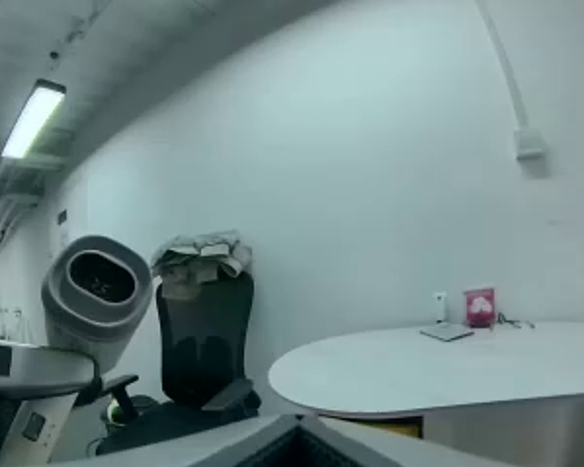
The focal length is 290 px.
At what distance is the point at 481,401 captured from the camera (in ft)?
1.318

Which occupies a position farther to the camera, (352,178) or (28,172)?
(28,172)

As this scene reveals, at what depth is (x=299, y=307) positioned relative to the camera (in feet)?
4.018

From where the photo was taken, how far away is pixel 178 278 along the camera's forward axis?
1222mm

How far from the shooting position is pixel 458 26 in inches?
36.34

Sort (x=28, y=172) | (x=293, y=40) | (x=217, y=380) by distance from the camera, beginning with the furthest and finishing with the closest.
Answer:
1. (x=28, y=172)
2. (x=293, y=40)
3. (x=217, y=380)

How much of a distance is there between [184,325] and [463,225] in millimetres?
1206

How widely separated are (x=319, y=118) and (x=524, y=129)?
0.762 m

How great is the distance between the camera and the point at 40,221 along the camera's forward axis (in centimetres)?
356.4

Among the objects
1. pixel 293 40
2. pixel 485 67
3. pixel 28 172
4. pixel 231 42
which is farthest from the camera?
pixel 28 172

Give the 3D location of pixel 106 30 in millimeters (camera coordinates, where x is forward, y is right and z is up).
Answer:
(1568, -1171, 1336)

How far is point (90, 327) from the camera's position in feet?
0.493

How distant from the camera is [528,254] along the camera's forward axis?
789 millimetres

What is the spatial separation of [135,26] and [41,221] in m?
3.336

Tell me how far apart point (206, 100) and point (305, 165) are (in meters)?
0.797

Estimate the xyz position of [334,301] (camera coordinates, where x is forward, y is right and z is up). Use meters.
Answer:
(1.141, 0.172, -0.270)

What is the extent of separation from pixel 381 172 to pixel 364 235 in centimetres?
24.1

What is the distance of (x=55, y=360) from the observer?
15.1 cm

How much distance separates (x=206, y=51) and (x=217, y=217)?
3.356 feet

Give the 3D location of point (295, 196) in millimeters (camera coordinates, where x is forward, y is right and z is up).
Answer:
(1260, 16, 159)

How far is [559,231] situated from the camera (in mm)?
741

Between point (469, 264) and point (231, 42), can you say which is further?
point (231, 42)
